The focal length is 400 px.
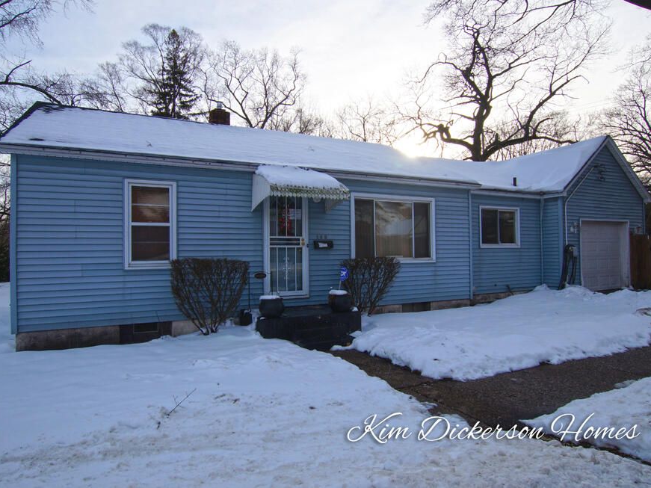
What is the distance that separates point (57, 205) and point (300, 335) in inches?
171

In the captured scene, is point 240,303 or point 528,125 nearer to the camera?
point 240,303

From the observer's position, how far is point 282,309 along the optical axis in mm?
6722

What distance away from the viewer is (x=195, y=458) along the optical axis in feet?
9.38

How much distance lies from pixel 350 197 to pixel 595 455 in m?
6.31

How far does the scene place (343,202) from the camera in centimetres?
851

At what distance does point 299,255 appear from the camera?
8.04 meters

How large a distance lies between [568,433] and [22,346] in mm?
7028

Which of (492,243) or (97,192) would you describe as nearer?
(97,192)

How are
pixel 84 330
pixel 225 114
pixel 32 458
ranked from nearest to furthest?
1. pixel 32 458
2. pixel 84 330
3. pixel 225 114

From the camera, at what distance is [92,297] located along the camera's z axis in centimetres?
637

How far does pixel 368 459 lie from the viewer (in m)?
2.87

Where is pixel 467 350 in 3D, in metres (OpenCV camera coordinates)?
(1.91, 1.44, 5.48)

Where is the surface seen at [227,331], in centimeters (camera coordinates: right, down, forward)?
(-169, 150, 688)

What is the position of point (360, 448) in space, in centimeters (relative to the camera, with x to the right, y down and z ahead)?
(26, 154, 305)

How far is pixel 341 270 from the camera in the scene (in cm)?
778

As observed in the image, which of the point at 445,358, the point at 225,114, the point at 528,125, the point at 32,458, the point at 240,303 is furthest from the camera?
the point at 528,125

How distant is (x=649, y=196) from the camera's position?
13.9m

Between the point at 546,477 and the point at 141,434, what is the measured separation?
9.71ft

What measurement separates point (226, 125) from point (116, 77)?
69.8 ft

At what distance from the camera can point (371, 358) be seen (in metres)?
5.77

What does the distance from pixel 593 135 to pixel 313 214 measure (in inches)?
1211

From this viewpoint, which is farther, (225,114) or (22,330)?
(225,114)
